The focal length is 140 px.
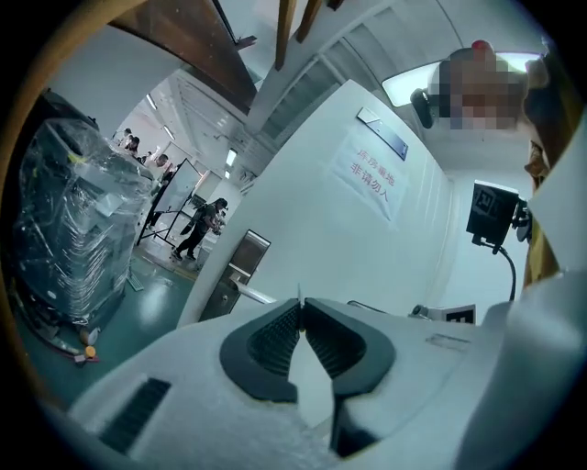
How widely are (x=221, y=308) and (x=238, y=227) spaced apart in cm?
23.2

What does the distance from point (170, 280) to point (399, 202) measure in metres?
2.718

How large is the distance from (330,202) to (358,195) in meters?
0.103

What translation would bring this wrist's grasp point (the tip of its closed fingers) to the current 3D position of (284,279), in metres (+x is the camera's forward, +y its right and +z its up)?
(0.261, -0.037, -0.077)

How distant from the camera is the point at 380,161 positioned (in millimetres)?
437

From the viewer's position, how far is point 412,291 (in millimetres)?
471

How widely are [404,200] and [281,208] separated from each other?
486 millimetres

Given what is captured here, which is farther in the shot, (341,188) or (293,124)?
(293,124)

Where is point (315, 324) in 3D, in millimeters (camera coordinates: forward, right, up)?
(86, 14, -64)

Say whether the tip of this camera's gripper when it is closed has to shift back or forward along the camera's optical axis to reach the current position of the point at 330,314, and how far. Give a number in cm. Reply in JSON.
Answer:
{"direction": "back", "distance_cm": 3.5}

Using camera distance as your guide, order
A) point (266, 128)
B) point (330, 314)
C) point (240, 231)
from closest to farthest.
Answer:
1. point (330, 314)
2. point (240, 231)
3. point (266, 128)

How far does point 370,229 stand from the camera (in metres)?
0.424

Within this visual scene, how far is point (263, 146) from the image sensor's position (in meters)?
1.934

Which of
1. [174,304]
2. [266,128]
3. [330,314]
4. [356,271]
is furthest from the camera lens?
[266,128]

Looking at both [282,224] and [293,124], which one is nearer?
[282,224]

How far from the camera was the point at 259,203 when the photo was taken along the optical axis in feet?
1.185

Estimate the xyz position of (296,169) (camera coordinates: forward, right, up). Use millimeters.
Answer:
(381, 4, 184)

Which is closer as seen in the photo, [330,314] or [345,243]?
[330,314]

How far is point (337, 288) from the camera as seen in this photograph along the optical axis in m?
0.401

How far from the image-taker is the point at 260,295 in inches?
12.74

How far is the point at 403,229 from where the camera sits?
1.492ft

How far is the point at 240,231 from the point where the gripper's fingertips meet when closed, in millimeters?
289

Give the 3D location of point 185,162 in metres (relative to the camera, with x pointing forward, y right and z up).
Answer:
(1.497, -1.517, 0.964)

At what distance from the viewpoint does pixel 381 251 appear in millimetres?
433

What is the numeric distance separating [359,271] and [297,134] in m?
0.481

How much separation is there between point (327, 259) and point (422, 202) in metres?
0.527

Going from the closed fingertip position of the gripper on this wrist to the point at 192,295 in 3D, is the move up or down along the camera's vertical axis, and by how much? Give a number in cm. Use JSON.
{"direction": "down", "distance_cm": 12.1}
